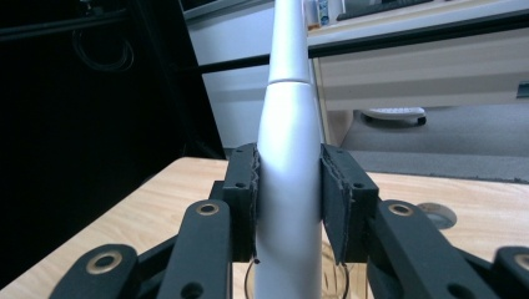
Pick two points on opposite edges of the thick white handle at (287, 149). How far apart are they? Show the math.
Actual span ≈ 2.2 cm
Edge pixels: (258, 149), (319, 150)
Span in pixels = √((319 − 258)² + (150 − 149)²) = 61 px
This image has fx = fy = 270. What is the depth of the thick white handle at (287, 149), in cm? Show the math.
Depth = focal length × actual span ÷ span in pixels = 270 × 2.2 ÷ 61 = 9.7 cm
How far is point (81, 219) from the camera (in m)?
1.241
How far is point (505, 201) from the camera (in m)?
0.335
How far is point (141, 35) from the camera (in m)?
1.360
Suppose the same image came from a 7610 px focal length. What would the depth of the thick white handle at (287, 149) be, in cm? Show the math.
Depth = focal length × actual span ÷ span in pixels = 7610 × 2.2 ÷ 61 = 274.5 cm
